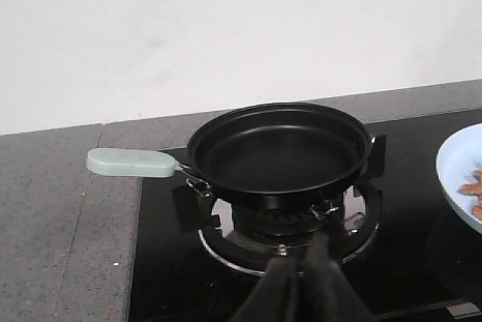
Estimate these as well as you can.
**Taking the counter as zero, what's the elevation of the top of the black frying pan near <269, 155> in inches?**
about 4.8 inches

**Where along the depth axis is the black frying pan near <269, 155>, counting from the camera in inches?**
about 18.8 inches

